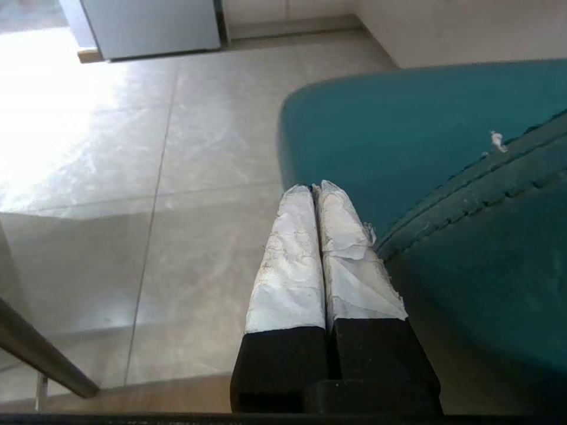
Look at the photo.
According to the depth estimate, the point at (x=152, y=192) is 1.20 meters from the camera.
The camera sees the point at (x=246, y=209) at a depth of 1.12 meters.
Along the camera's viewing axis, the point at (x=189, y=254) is 1.02 meters out.
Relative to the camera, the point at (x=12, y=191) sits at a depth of 1.25 meters.
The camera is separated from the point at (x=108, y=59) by 1.90 meters.
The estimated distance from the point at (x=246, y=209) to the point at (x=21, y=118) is 1.15 meters.
